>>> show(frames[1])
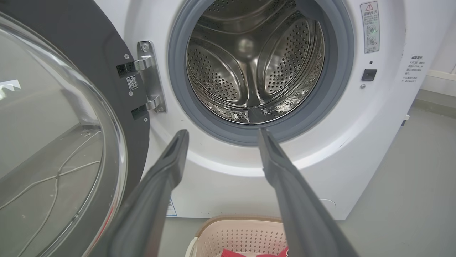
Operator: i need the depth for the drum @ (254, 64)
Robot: The drum @ (254, 64) sits about 70.0 cm away.
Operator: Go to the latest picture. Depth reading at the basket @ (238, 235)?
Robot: I'd estimate 46.3 cm.
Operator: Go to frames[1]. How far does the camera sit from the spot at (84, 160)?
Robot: Approximately 24.6 cm.
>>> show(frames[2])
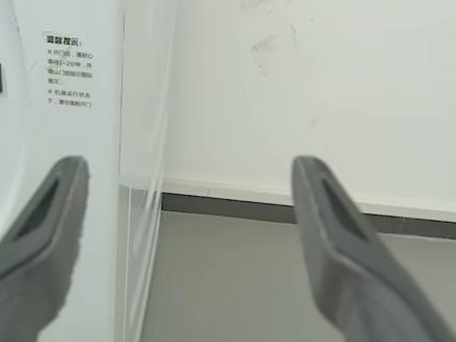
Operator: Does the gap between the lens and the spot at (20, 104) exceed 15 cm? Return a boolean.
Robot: true
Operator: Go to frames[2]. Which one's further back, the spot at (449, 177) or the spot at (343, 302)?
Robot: The spot at (449, 177) is further away.
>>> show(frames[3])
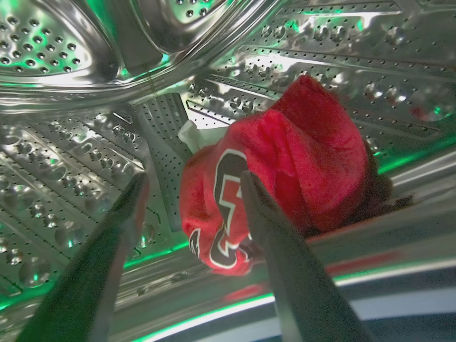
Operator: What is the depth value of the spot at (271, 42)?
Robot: I'd say 29.5 cm.
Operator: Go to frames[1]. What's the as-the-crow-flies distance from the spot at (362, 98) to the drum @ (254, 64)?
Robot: Looks like 43.3 cm.
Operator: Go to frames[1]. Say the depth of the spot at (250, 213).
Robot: I'd say 53.5 cm.
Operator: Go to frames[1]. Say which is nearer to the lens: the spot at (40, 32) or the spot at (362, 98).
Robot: Going with the spot at (40, 32).
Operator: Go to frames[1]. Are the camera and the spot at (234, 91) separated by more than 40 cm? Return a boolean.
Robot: true
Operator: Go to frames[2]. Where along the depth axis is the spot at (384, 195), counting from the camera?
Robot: The spot at (384, 195) sits about 106.7 cm away.
